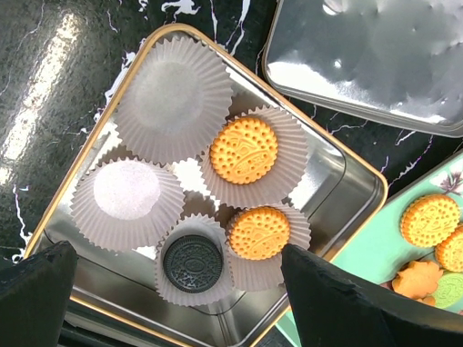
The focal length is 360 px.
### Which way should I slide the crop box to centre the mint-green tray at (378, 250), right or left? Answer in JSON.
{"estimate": "right"}

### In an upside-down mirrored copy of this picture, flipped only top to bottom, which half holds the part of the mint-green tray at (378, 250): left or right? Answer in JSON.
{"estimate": "right"}

